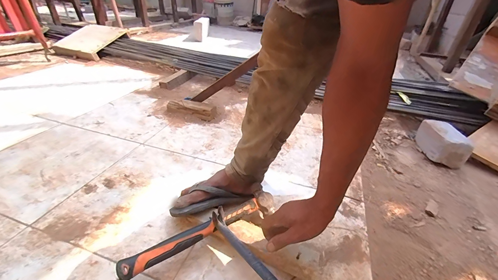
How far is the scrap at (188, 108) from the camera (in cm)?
110.0
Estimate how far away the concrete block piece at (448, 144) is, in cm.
93.5
